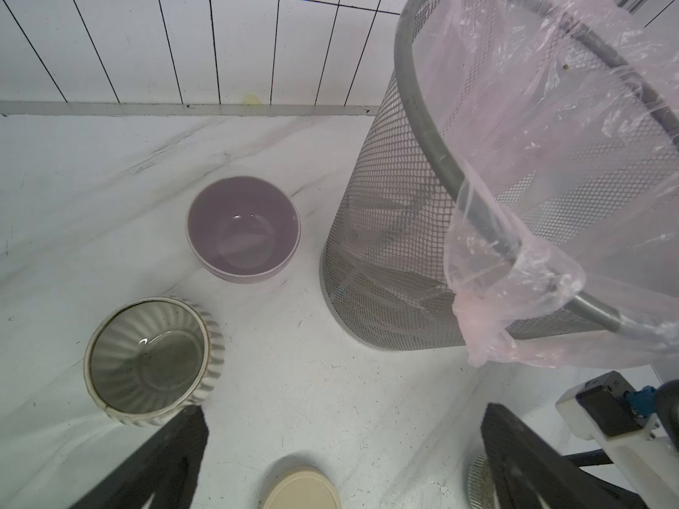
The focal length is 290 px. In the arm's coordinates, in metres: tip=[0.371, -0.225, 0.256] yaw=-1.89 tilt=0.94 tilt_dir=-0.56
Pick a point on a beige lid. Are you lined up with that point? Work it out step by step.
Beige lid: pixel (304, 488)
Going straight down, the gripper lands at: (266, 403)
Offset right in the picture: about 0.039 m
Offset up in the picture: about -0.068 m
Picture right, in the arm's axes = (cos(yaw), sin(yaw)) = (cos(-1.89), sin(-1.89)) = (-0.314, -0.949)
Picture up, in the arm's axes = (-sin(yaw), cos(yaw)) = (0.949, -0.314)
Move = offset right * picture right + offset up * picture up = 0.039 * (-0.314, -0.949) + (-0.068) * (0.949, -0.314) = (-0.077, -0.016) m
New position = tip + move = (0.371, -0.225) + (-0.077, -0.016) = (0.294, -0.241) m
Length of the move = sqrt((-0.077)^2 + (-0.016)^2) = 0.079 m
Lined up (within 0.02 m)? 0.079 >= 0.02, so no
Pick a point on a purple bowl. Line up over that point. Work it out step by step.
Purple bowl: pixel (242, 227)
Going straight down, the gripper lands at: (266, 403)
Offset right in the picture: about -0.048 m
Offset up in the picture: about 0.180 m
Picture right, in the arm's axes = (cos(yaw), sin(yaw)) = (cos(-1.89), sin(-1.89)) = (-0.314, -0.949)
Picture up, in the arm's axes = (-sin(yaw), cos(yaw)) = (0.949, -0.314)
Move = offset right * picture right + offset up * picture up = -0.048 * (-0.314, -0.949) + 0.180 * (0.949, -0.314) = (0.186, -0.011) m
New position = tip + move = (0.371, -0.225) + (0.186, -0.011) = (0.557, -0.236) m
Length of the move = sqrt(0.186^2 + (-0.011)^2) = 0.186 m
Lined up already (within 0.02 m)? 0.186 >= 0.02, so no
